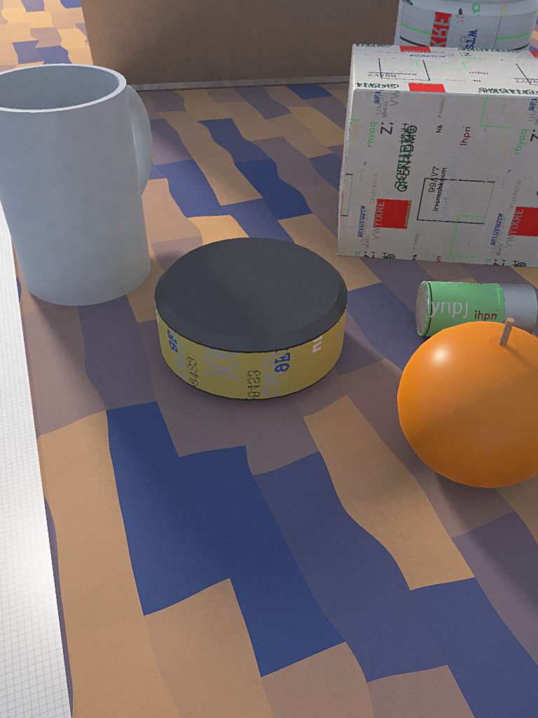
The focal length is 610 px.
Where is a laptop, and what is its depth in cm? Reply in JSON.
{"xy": [233, 41], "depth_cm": 53.3}
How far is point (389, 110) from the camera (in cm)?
29.6
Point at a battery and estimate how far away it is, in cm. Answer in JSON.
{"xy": [473, 305], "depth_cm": 27.9}
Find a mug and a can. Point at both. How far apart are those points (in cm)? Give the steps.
Mug: pixel (75, 181), depth ≈ 27.1 cm
Can: pixel (251, 317), depth ≈ 24.9 cm
Gap across the image ≈ 10.0 cm
Depth gap = 27.1 - 24.9 = 2.2 cm
Straight-line distance = √(gap across the image² + depth gap²) = √(10.0² + 2.2²) = 10.2 cm
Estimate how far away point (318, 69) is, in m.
0.57
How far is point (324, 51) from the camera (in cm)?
55.6
